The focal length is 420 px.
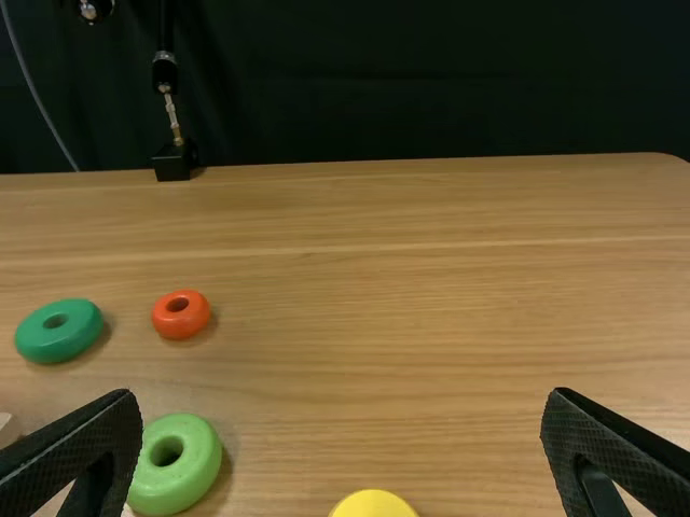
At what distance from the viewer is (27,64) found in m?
0.62

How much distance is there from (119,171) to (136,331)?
1.218 feet

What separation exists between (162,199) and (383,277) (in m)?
0.32

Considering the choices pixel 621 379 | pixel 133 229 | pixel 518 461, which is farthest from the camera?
pixel 133 229

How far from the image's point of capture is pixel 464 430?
0.25 metres

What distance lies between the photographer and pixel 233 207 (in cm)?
50.0

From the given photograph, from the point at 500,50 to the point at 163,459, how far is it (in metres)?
0.65

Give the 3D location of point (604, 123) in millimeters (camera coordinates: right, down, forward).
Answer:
(414, -214, 644)

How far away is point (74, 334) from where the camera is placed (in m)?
0.30

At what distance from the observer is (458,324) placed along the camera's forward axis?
12.68 inches

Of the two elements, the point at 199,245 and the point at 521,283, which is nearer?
the point at 521,283

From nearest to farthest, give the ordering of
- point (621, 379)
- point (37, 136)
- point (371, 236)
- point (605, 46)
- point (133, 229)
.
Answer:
point (621, 379) → point (371, 236) → point (133, 229) → point (605, 46) → point (37, 136)

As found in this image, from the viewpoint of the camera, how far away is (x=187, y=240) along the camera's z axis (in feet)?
1.45

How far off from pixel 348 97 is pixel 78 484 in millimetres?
638

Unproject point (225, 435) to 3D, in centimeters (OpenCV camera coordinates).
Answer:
(-6.8, 10.6, 25.1)

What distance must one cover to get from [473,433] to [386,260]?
0.614 ft

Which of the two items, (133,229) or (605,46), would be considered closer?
(133,229)

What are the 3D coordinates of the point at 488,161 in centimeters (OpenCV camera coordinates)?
(21.2, -14.0, 58.7)

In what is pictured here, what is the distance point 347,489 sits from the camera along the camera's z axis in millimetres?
222

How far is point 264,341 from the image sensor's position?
315 millimetres

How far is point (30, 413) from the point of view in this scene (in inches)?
10.66

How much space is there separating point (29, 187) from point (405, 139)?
556 millimetres
